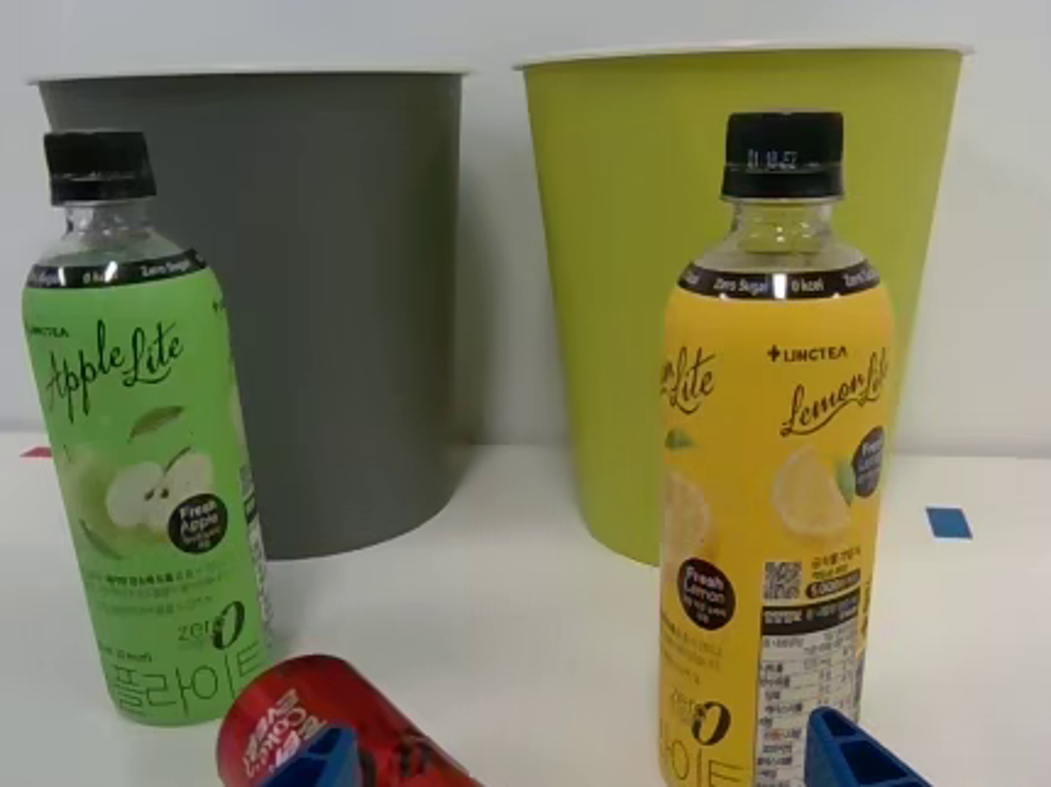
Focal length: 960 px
> Estimate the distance between the camera and the gray bin. Tell me briefly.
About 0.430 metres from the camera.
> How long would a straight line from the yellow bottle at pixel column 771, row 490 to the green bottle at pixel column 145, row 465 be? Tell me briefly.
About 0.197 metres, straight-line.
> So how far away from us is the yellow bottle at pixel column 771, row 490 in this picture? Tell me briefly.
Approximately 0.252 metres.
> So how long's the green bottle at pixel column 145, row 465? Answer in a sentence.
I make the green bottle at pixel column 145, row 465 about 0.204 metres.
